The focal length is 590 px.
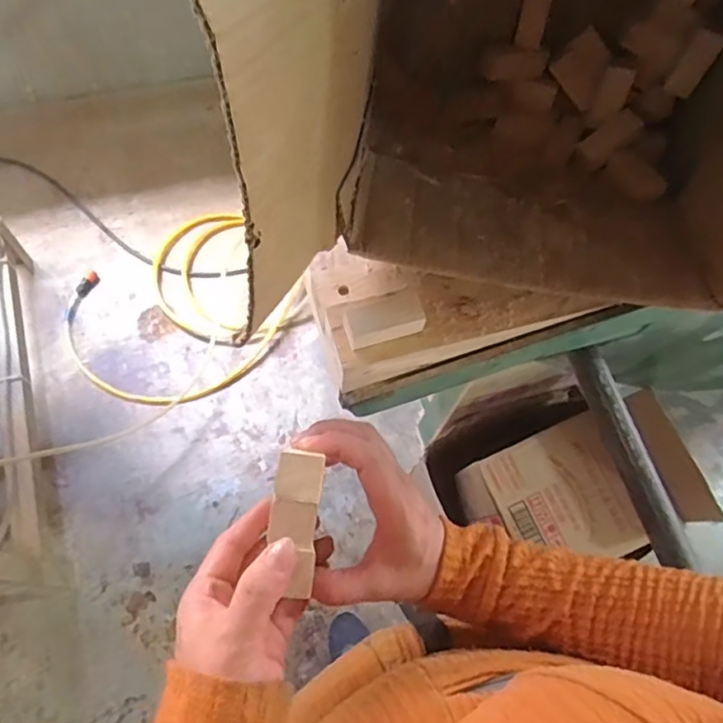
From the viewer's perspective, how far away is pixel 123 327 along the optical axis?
1.447 m

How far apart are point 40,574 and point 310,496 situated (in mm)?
994

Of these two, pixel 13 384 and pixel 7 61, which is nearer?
pixel 13 384

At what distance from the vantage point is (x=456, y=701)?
12.06 inches

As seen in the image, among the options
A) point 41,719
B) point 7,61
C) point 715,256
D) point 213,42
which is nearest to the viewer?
point 213,42

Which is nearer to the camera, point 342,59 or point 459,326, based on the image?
point 342,59

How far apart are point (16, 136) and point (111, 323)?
0.577 meters

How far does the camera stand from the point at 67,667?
1191 mm

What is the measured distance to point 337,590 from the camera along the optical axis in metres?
0.348

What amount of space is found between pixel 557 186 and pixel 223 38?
1.275 feet

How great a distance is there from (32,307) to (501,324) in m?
1.343

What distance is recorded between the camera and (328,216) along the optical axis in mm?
427

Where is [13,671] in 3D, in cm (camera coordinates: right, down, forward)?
(-68.6, 61.1, 115.7)

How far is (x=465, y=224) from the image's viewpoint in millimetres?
491

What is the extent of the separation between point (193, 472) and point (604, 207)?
3.602ft

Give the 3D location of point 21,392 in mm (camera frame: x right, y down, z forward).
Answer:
(-699, 64, 1206)

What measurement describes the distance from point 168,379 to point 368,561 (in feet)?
3.818

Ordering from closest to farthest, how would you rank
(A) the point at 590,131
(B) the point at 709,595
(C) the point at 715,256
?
(B) the point at 709,595 → (C) the point at 715,256 → (A) the point at 590,131

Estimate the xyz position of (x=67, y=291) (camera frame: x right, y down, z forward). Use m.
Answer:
(-0.728, -0.173, 1.453)

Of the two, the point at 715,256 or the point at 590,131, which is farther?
the point at 590,131

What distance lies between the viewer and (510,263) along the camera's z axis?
1.535ft

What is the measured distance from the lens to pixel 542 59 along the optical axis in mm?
566

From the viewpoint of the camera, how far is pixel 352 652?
43.8cm
